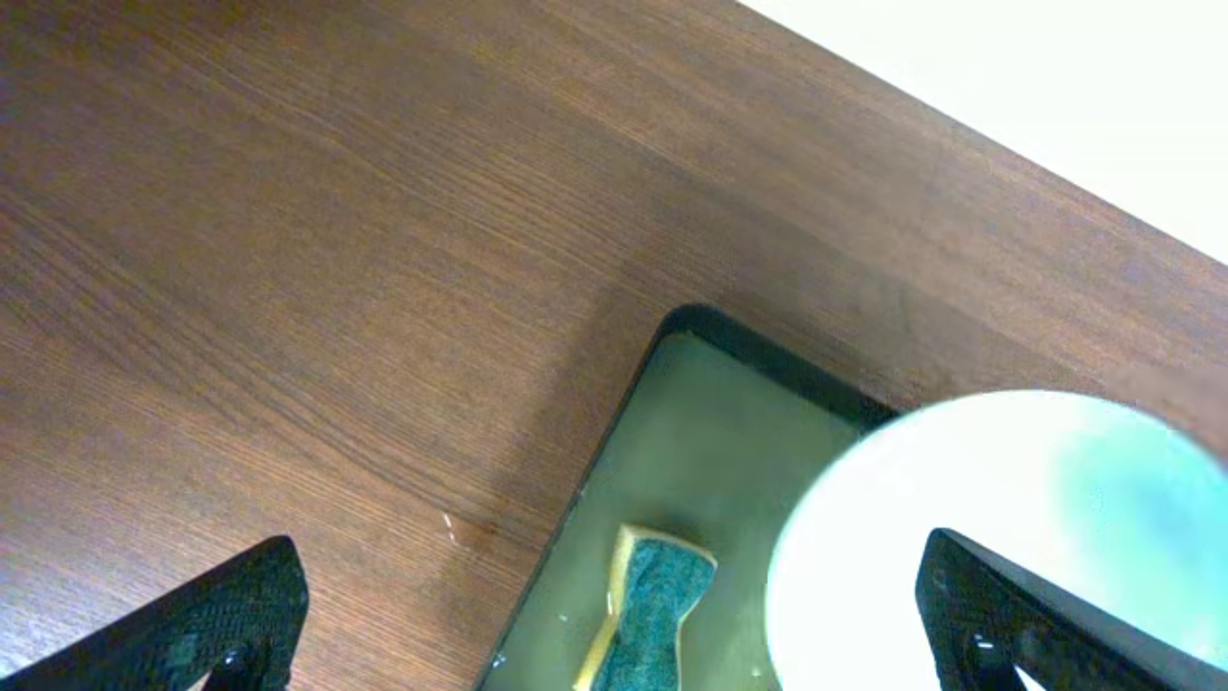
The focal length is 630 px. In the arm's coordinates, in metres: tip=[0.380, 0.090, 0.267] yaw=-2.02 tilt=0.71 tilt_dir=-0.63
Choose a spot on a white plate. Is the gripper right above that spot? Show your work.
White plate: at (1060, 476)
Spot straight below the gripper: (536, 516)
Offset right in the image ≈ 0.192 m
Offset up in the image ≈ 0.020 m
Image right, in the arm's axes = (cos(yaw), sin(yaw)) = (cos(-2.02), sin(-2.02)) = (-0.434, -0.901)
Image up, in the arm's axes = (-sin(yaw), cos(yaw)) = (0.901, -0.434)
Move = offset right × image right + offset up × image up = 0.192 × (-0.434, -0.901) + 0.020 × (0.901, -0.434) = (-0.065, -0.182) m
New position = tip + move = (0.380, 0.090) + (-0.065, -0.182) = (0.315, -0.092) m
Distance to move = √((-0.065)² + (-0.182)²) = 0.193 m
Lined up (within 0.02 m)? 0.193 ≥ 0.02, so no
